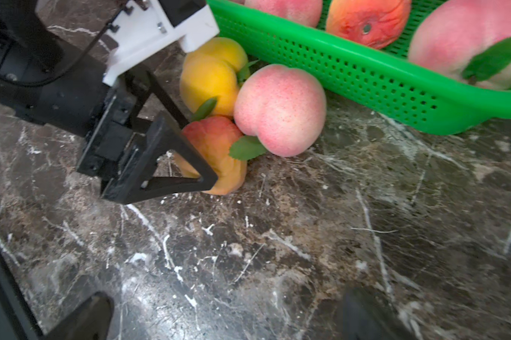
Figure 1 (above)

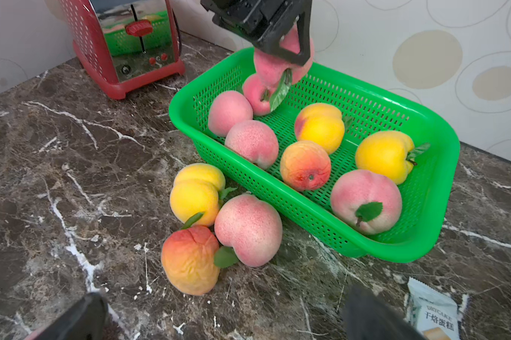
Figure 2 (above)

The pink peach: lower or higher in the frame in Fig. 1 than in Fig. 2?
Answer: higher
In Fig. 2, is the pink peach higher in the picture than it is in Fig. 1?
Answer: no
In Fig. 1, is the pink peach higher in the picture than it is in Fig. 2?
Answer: yes
